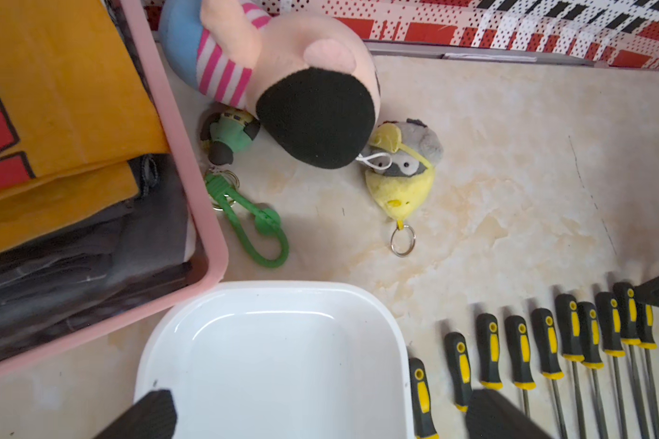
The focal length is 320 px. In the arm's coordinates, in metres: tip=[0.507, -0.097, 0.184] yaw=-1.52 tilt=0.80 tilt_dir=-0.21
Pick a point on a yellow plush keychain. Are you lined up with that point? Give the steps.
Yellow plush keychain: pixel (401, 154)
Where the gripper would land if lowered straight down: (265, 360)
Error right in the image ≈ 0.102 m
Error up in the image ≈ 0.155 m
Image right, in the arm's axes = (cos(yaw), sin(yaw)) = (cos(-1.52), sin(-1.52)) = (0.051, -0.999)
Image up, in the arm's axes = (-sin(yaw), cos(yaw)) = (0.999, 0.051)
Move = error right * image right + error up * image up = 0.102 * (0.051, -0.999) + 0.155 * (0.999, 0.051) = (0.160, -0.094) m
Goal = tip + move = (0.507, -0.097) + (0.160, -0.094) = (0.667, -0.191) m
Distance to move = sqrt(0.160^2 + (-0.094)^2) = 0.186 m
Lined up (within 0.02 m)? 0.186 >= 0.02, so no
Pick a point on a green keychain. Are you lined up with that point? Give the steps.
Green keychain: pixel (219, 187)
Where the gripper would land if lowered straight down: (265, 360)
Error right in the image ≈ -0.045 m
Error up in the image ≈ 0.127 m
Image right, in the arm's axes = (cos(yaw), sin(yaw)) = (cos(-1.52), sin(-1.52)) = (0.051, -0.999)
Image up, in the arm's axes = (-sin(yaw), cos(yaw)) = (0.999, 0.051)
Move = error right * image right + error up * image up = -0.045 * (0.051, -0.999) + 0.127 * (0.999, 0.051) = (0.125, 0.051) m
Goal = tip + move = (0.507, -0.097) + (0.125, 0.051) = (0.632, -0.046) m
Distance to move = sqrt(0.125^2 + 0.051^2) = 0.135 m
Lined up (within 0.02 m)? 0.135 >= 0.02, so no
